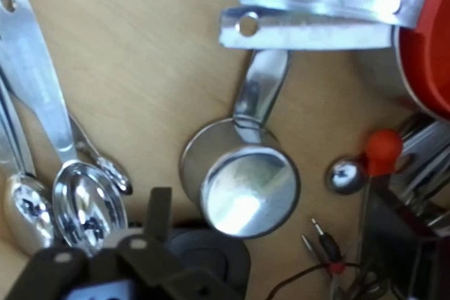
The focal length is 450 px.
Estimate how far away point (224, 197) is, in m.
0.201
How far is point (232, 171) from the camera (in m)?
0.197
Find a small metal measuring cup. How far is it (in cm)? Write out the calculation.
Location: (237, 170)
Edge pixels: (183, 150), (278, 142)
Size in the image = √((278 - 183)² + (150 - 142)²) = 95 px
Physical size ≈ 4.5 cm
Distance from the camera = focal length · physical size / size in the image = 450 · 4.5 / 95 = 21.3 cm
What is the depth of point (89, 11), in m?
0.191
